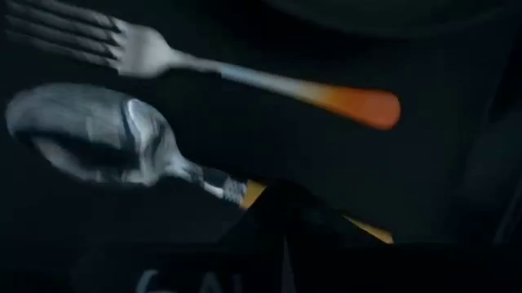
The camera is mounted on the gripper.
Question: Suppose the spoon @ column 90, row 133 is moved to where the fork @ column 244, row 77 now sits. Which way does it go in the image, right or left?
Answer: right

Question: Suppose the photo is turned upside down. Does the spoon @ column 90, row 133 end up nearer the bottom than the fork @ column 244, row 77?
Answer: no

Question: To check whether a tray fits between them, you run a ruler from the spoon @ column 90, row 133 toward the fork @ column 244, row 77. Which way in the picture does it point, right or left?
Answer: right

